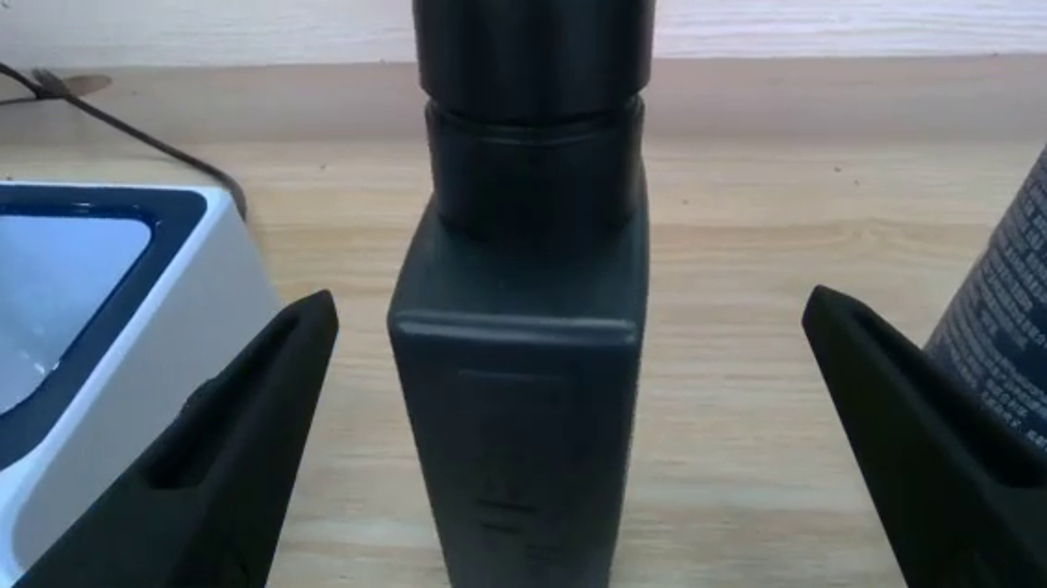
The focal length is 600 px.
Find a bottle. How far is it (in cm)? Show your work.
Position in the image: (531, 370)
Edges: (389, 314), (644, 319)
Size in pixels = √((644 - 389)² + (319 - 314)²) = 255 px
Real size ≈ 3.2 cm
Distance from the camera = focal length × real size / size in pixels = 600 × 3.2 / 255 = 7.5 cm
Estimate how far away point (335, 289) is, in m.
0.259
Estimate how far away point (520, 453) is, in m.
0.087
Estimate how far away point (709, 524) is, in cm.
17.3
